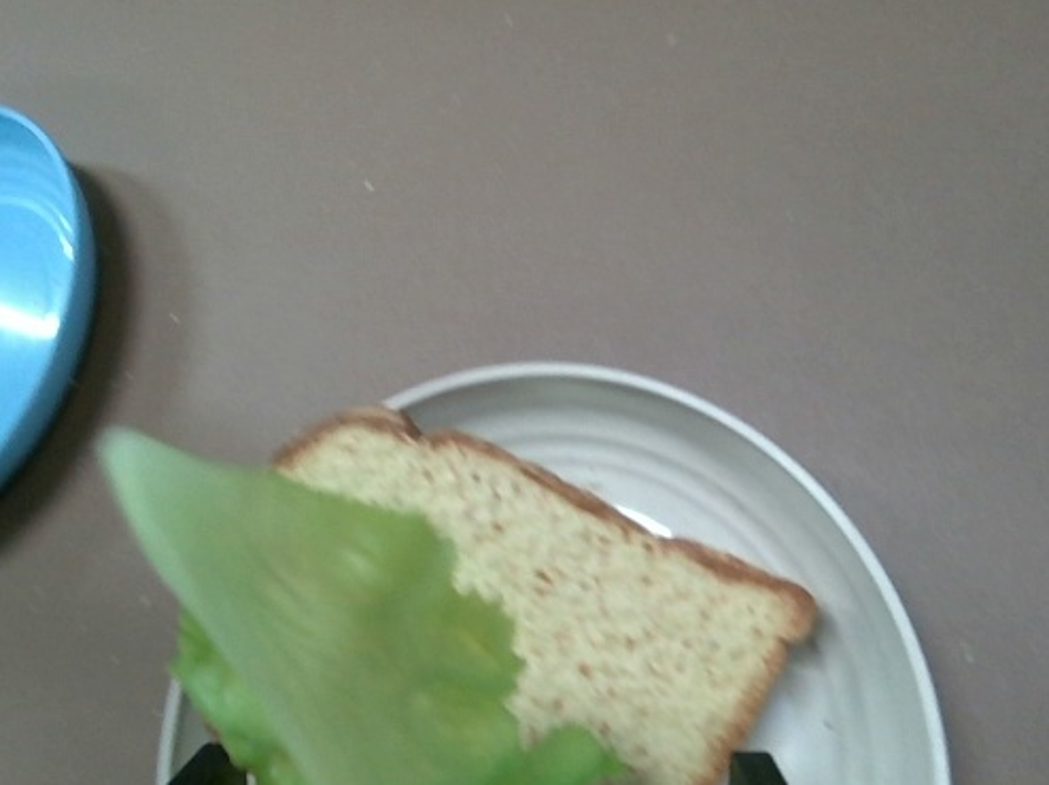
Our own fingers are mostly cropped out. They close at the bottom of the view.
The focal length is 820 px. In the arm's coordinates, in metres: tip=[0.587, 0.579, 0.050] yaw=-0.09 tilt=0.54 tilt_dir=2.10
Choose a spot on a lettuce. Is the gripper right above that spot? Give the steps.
Lettuce: at (353, 679)
Going straight down, the gripper lands at: (495, 769)
Error right in the picture: about -0.004 m
Error up in the picture: about 0.015 m
Picture right, in the arm's axes = (cos(yaw), sin(yaw)) = (cos(-0.09), sin(-0.09)) = (0.996, -0.090)
Picture up, in the arm's axes = (-sin(yaw), cos(yaw)) = (0.090, 0.996)
Move = error right * picture right + error up * picture up = -0.004 * (0.996, -0.090) + 0.015 * (0.090, 0.996) = (-0.003, 0.015) m
New position = tip + move = (0.587, 0.579) + (-0.003, 0.015) = (0.584, 0.594) m
Distance to move = sqrt((-0.003)^2 + 0.015^2) = 0.015 m
Lined up (within 0.02 m)? 0.015 < 0.02, so yes
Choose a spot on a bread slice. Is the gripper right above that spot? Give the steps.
Bread slice: at (655, 637)
Going straight down, the gripper lands at: (495, 769)
Error right in the picture: about 0.028 m
Error up in the picture: about 0.028 m
Picture right, in the arm's axes = (cos(yaw), sin(yaw)) = (cos(-0.09), sin(-0.09)) = (0.996, -0.090)
Picture up, in the arm's axes = (-sin(yaw), cos(yaw)) = (0.090, 0.996)
Move = error right * picture right + error up * picture up = 0.028 * (0.996, -0.090) + 0.028 * (0.090, 0.996) = (0.030, 0.025) m
New position = tip + move = (0.587, 0.579) + (0.030, 0.025) = (0.617, 0.604) m
Distance to move = sqrt(0.030^2 + 0.025^2) = 0.039 m
Lined up (within 0.02 m)? 0.039 >= 0.02, so no
